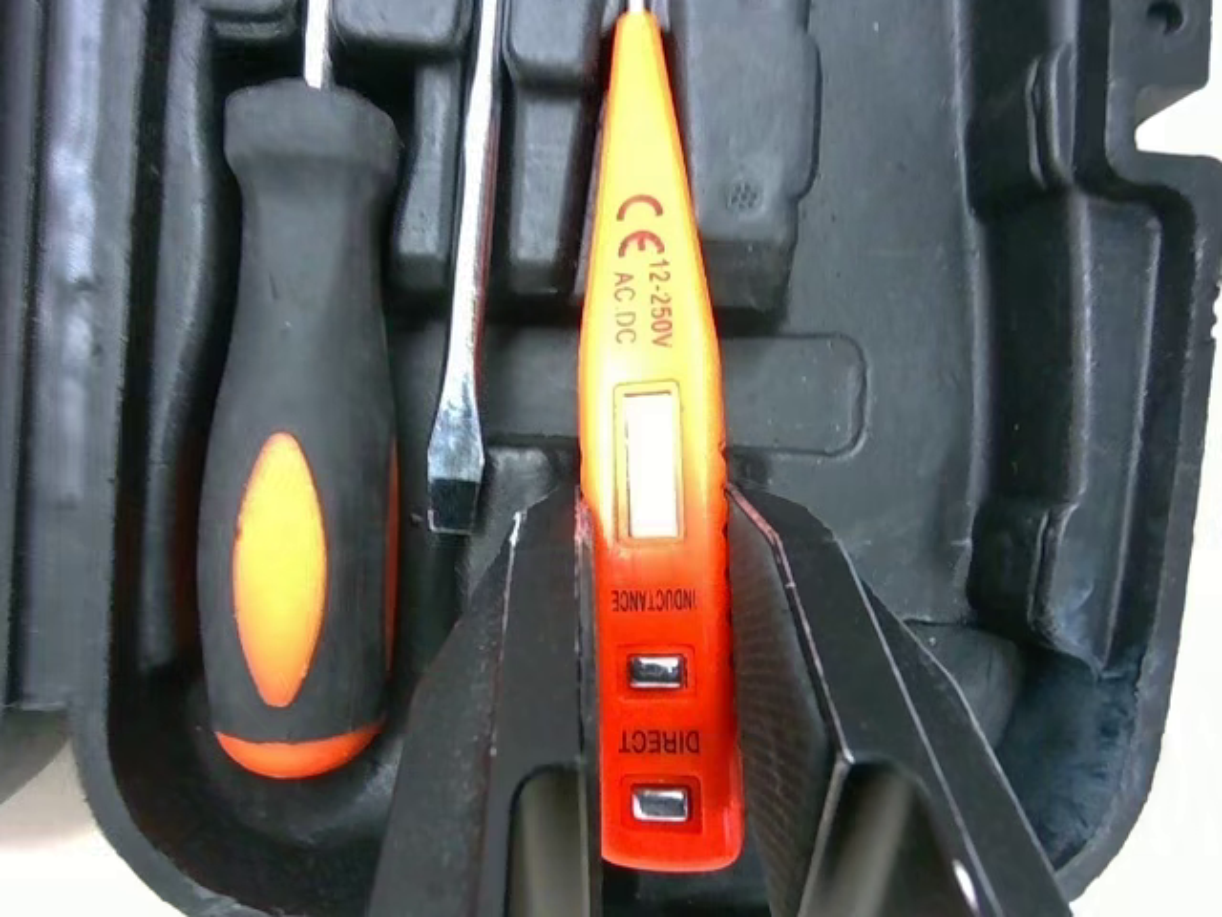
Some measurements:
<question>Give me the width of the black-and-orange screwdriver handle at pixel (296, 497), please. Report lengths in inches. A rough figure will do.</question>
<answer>Approximately 1 in.</answer>
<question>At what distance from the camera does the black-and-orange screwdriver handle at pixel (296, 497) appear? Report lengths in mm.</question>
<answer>Approximately 95 mm.</answer>
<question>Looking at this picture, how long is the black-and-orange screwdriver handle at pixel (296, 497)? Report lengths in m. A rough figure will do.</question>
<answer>Approximately 0.09 m.</answer>
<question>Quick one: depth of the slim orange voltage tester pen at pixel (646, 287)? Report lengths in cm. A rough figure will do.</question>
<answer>Approximately 10 cm.</answer>
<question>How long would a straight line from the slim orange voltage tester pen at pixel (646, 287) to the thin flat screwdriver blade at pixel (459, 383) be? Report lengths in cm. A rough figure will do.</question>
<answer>Approximately 3 cm.</answer>
